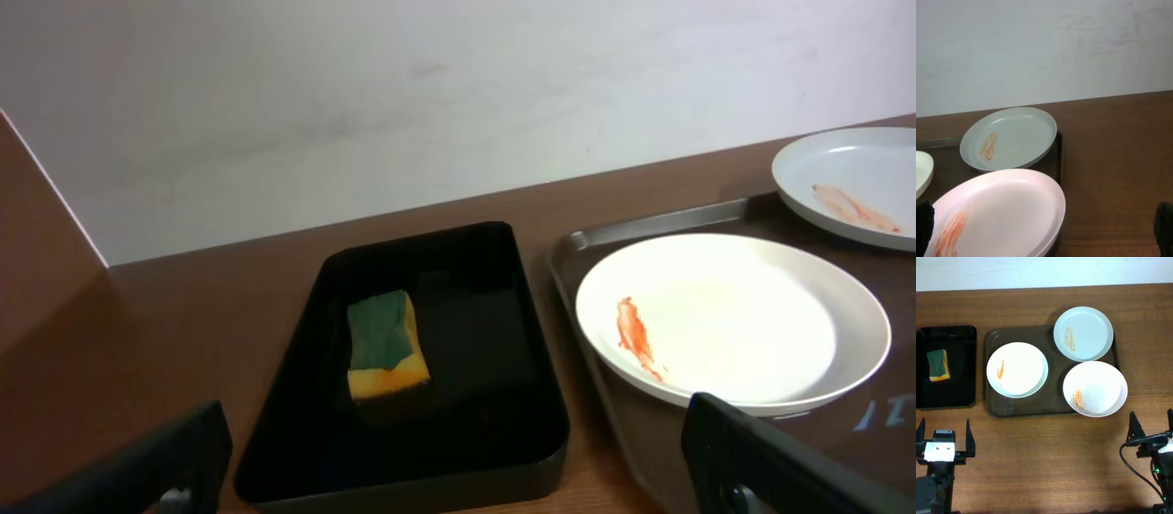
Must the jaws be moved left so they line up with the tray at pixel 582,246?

No

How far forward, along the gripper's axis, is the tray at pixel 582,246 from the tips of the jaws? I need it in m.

0.344

